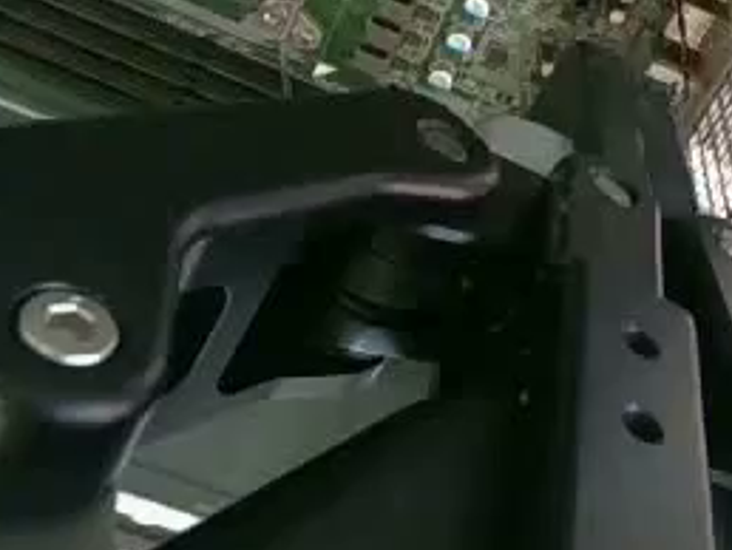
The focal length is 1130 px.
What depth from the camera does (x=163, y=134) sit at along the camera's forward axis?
0.313ft

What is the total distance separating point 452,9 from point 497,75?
28mm

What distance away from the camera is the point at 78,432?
7.1 cm

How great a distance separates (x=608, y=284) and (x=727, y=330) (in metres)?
0.02

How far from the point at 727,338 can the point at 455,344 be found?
0.088ft

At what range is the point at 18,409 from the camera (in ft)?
0.23

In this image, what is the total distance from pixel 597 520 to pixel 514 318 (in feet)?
0.12

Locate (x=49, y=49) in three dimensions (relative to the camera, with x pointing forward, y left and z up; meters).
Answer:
(0.384, 0.104, 0.075)

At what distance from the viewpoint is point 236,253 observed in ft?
0.31

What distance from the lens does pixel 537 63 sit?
360 mm

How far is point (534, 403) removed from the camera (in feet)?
0.29

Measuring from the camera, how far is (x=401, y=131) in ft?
0.36

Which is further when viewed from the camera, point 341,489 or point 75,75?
point 75,75

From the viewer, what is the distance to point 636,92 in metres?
0.15

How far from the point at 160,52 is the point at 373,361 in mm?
287

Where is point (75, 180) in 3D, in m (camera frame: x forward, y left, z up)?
(0.087, 0.021, 0.007)

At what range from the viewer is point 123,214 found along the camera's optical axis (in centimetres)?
8.6

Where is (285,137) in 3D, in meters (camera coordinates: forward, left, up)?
(0.102, 0.007, 0.012)

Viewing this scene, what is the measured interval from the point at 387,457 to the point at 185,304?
0.02 metres
